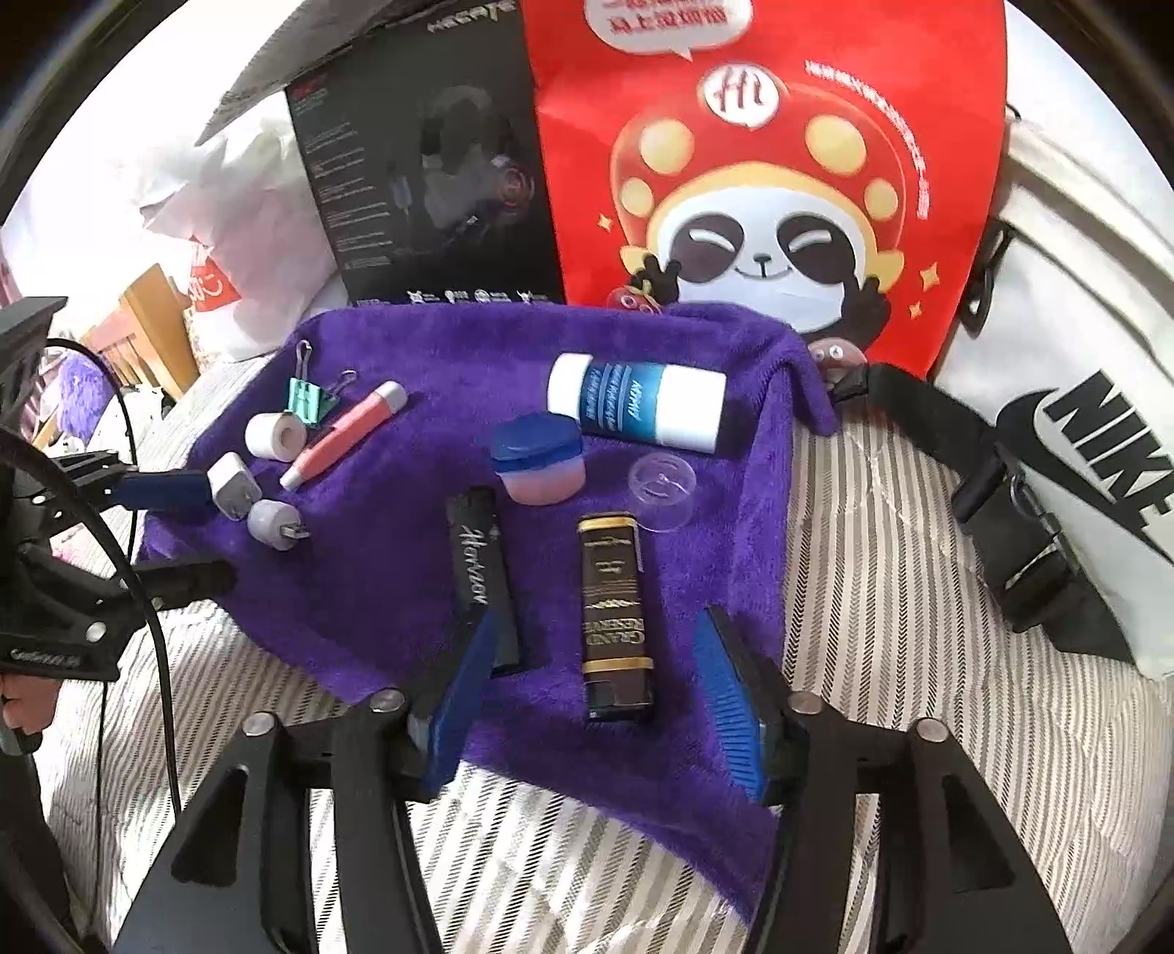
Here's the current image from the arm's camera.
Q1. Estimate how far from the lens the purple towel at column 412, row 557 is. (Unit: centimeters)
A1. 18.0 cm

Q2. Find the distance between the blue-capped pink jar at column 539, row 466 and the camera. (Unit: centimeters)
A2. 16.9 cm

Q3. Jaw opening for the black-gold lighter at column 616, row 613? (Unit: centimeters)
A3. 2.1 cm

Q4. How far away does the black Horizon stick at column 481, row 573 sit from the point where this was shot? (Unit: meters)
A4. 0.161 m

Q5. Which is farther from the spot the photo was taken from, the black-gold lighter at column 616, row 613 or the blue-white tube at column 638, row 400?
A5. the blue-white tube

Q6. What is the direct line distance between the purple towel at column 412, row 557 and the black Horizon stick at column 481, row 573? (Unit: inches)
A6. 1.6 in

